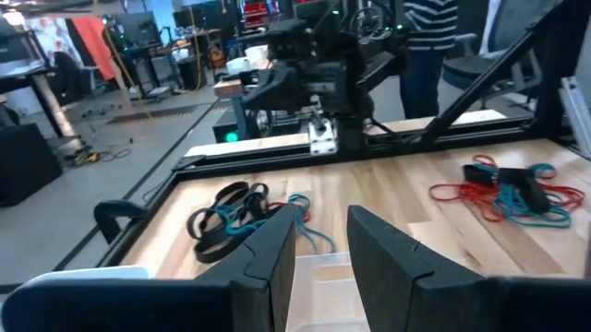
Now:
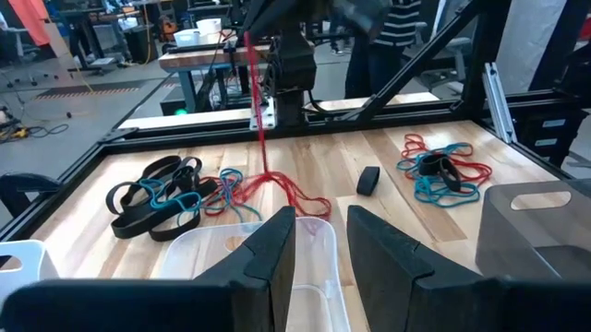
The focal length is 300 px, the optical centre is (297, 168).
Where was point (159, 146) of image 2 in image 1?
[226, 172]
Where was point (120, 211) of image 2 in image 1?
[199, 236]
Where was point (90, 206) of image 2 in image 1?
[170, 230]
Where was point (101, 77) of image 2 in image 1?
[157, 104]
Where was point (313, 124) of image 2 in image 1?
[375, 148]
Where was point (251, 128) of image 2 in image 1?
[313, 153]
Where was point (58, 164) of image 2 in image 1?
[122, 186]
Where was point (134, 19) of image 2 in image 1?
[186, 51]
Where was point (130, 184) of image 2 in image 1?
[206, 211]
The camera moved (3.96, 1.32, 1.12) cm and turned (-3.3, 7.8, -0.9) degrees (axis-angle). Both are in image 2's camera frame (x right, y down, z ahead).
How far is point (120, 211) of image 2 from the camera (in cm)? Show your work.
Same point in image 1: (199, 236)
Lens distortion: small
Without the rotation = (199, 236) rotated by (3.3, -7.8, 0.9) degrees = (152, 219)
Shift in x = 152 - 120 = 32 px
Pixels from centre = 152 - 297 = -145 px
Depth = (focal length * move right - pixels from centre * move ahead) / shift = (300 * 3.96 - (-145) * 1.12) / 32 = (1188 - (-162.4)) / 32 = 1350.4 / 32 = 42.2 cm
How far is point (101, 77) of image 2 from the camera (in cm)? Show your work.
Same point in image 1: (157, 104)
Lens distortion: small
Without the rotation = (157, 104) rotated by (3.3, -7.8, 0.9) degrees = (102, 77)
Shift in x = 102 - 101 = 1 px, too small to triangulate
Depth: about 483.9 cm
